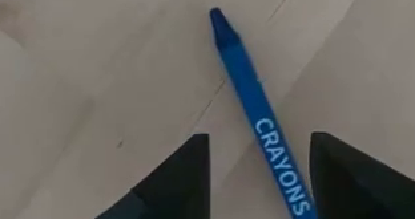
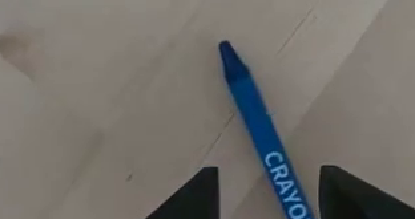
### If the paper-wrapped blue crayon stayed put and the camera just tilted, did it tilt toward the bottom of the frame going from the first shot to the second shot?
No

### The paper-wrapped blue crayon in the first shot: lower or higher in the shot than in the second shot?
Higher

